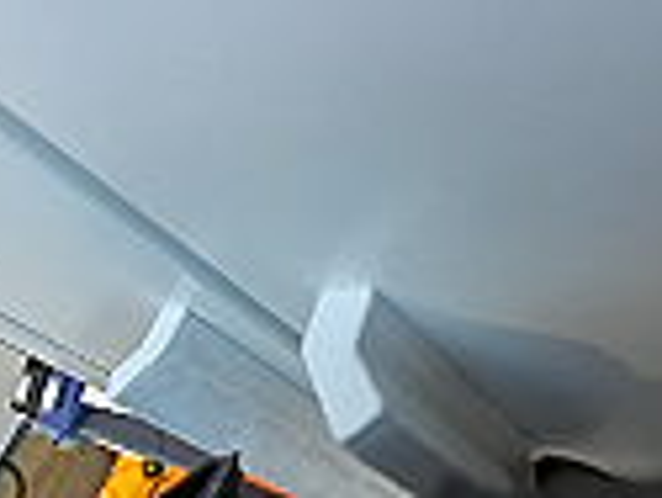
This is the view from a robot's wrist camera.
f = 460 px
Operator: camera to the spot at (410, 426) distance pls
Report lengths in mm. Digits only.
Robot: 76
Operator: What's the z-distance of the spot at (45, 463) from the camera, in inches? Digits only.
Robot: 95.0
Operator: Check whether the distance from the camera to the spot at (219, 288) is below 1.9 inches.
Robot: no
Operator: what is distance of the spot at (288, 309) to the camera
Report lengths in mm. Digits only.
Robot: 110
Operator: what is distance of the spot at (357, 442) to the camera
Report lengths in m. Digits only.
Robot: 0.074
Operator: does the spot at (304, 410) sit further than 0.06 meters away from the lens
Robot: yes
